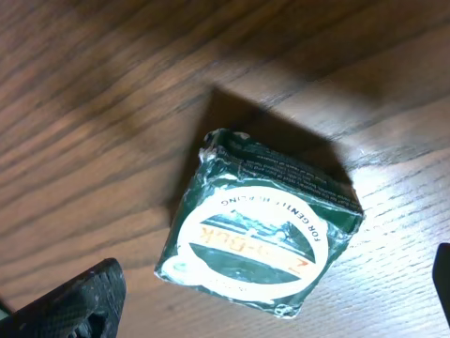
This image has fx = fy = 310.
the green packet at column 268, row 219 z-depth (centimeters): 10.6
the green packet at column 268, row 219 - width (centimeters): 6.0
